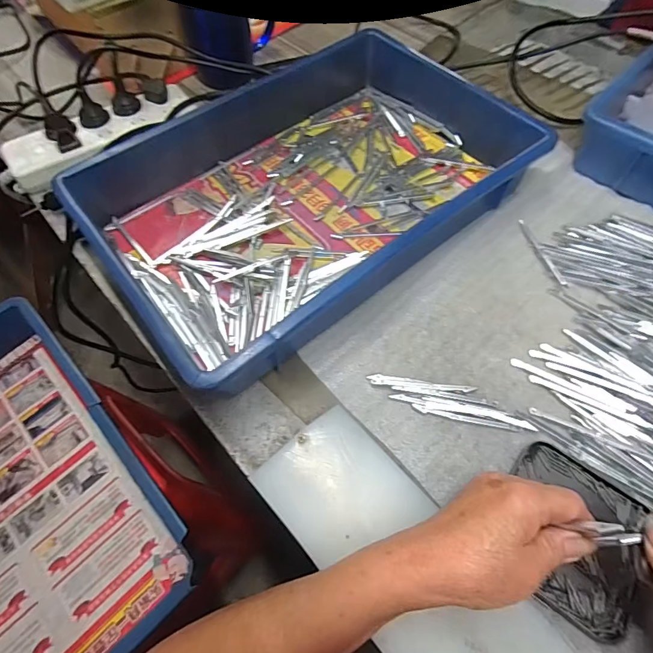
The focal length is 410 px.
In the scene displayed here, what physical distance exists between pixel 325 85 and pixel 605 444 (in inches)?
20.31

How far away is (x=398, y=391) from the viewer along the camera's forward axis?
359 mm

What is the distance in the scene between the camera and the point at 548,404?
0.352 metres

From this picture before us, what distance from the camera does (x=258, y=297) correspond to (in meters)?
0.402

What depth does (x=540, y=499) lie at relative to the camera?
234mm

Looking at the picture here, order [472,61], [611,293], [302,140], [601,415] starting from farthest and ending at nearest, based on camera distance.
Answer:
[472,61], [302,140], [611,293], [601,415]

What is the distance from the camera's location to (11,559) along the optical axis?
44.5cm

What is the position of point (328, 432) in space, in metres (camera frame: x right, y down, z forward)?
(0.002, 0.088, 0.344)

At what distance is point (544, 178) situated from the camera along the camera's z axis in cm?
47.0

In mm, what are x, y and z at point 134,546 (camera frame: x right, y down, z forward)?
(-209, 239, 449)

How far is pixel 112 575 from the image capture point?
1.432ft

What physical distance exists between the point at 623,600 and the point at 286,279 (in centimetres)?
35.8

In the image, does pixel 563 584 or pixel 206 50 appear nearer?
pixel 563 584

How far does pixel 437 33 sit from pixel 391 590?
71.1 centimetres

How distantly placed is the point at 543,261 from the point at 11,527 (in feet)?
2.104

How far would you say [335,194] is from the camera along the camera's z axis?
0.472 meters

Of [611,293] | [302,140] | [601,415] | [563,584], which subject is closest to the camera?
[563,584]

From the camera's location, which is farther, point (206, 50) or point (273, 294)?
point (206, 50)

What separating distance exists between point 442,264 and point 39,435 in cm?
52.0

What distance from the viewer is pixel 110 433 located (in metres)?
0.452

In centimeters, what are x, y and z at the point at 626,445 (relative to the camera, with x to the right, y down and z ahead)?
(23.7, 9.4, 32.7)

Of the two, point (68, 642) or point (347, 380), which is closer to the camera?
point (347, 380)

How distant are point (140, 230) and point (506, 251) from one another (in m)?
0.392
